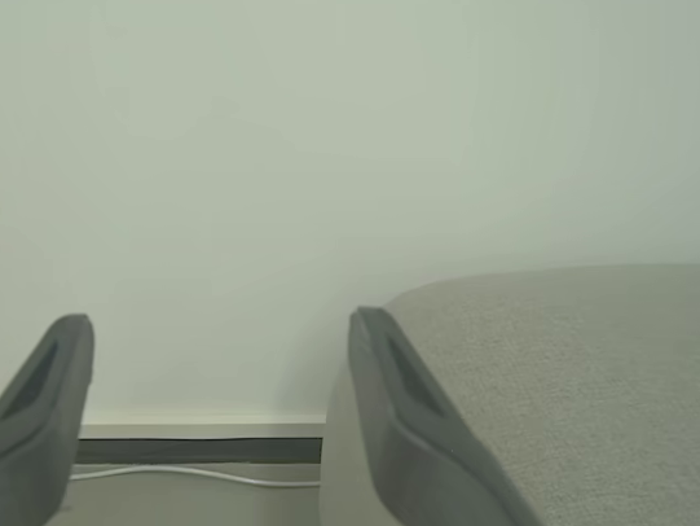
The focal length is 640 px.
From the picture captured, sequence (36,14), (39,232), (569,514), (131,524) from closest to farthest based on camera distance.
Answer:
1. (569,514)
2. (36,14)
3. (39,232)
4. (131,524)

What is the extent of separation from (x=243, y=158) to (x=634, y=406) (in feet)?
1.211

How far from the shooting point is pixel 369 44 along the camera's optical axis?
0.552m

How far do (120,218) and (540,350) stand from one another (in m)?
0.392

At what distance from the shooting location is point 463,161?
2.039 ft

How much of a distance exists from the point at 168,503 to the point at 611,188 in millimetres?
569

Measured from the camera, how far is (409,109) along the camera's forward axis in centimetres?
58.7

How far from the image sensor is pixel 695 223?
69.4 centimetres

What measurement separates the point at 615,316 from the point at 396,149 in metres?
0.243

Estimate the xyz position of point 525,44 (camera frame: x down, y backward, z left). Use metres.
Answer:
(-0.181, -0.574, -0.141)

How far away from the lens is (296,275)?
2.173 feet

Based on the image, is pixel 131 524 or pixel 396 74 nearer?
pixel 396 74

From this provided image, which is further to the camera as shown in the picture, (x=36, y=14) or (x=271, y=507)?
(x=271, y=507)

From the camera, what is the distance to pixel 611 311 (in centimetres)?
45.3

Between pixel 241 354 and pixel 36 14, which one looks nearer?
pixel 36 14

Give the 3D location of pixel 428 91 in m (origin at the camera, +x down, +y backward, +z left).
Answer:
(-0.149, -0.581, -0.064)

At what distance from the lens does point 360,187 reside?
0.621 meters

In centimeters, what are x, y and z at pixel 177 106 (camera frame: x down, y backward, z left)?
(-14.0, -55.2, 15.2)

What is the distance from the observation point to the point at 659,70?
0.603 meters

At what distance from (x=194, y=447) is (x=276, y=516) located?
5.01 inches

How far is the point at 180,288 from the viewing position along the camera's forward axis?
0.651 metres

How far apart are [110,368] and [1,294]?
0.147 meters

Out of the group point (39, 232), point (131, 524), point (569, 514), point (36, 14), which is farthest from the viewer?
point (131, 524)
